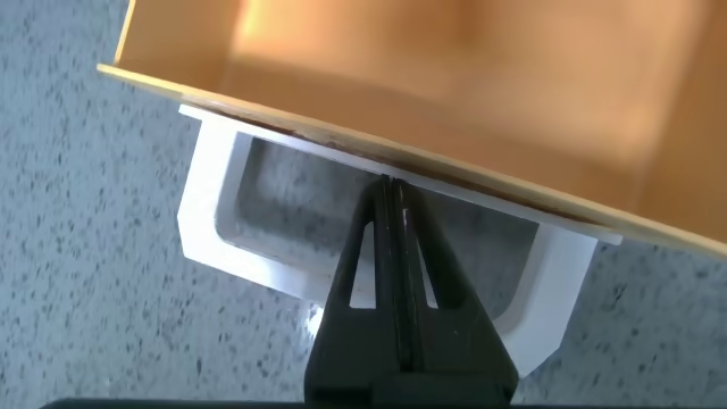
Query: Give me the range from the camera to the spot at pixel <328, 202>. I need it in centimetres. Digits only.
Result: 18
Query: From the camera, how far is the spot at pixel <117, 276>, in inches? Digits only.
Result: 8
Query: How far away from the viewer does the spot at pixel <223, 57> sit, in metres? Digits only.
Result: 0.16
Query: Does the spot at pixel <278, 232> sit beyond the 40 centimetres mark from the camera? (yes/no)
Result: No
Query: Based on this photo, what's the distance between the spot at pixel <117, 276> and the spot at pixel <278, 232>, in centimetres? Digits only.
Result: 9
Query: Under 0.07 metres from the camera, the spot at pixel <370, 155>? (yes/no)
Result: No
